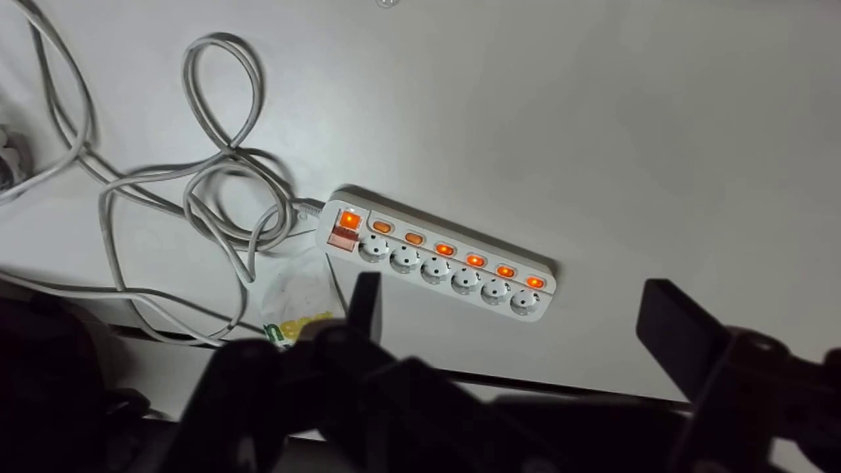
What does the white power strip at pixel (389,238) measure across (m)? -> Approx. 0.088m
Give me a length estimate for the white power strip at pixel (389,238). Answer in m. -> Approx. 0.314m
